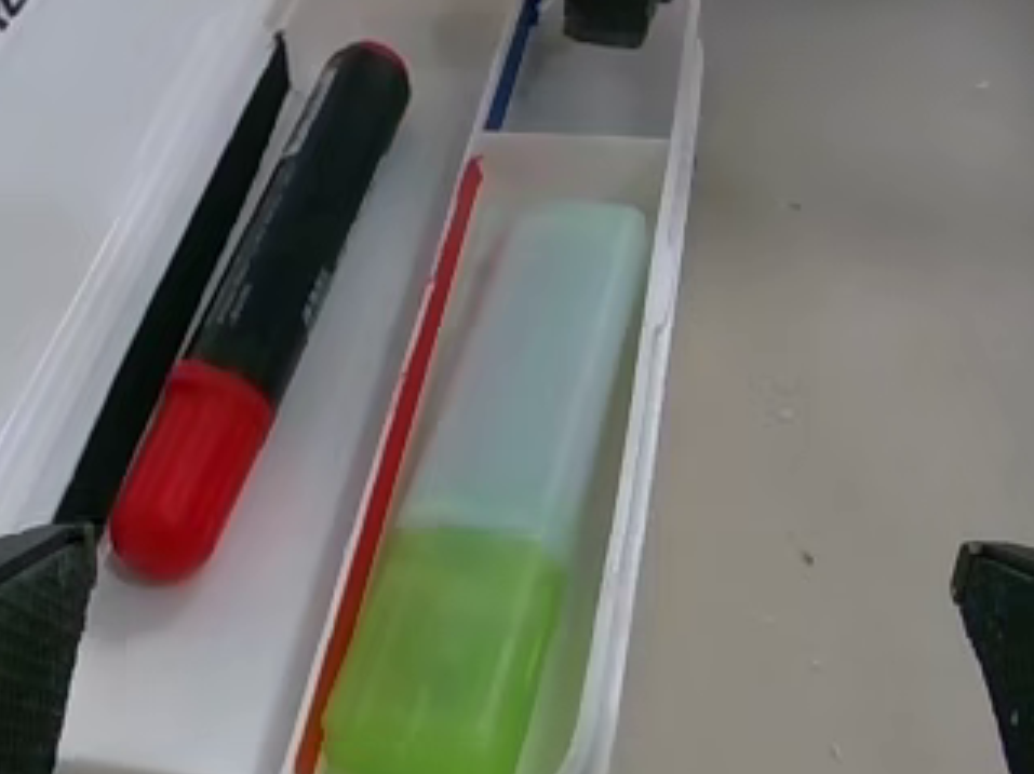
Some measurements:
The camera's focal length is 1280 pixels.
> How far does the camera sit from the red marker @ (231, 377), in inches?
about 8.4 in
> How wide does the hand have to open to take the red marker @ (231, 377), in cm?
about 1.7 cm
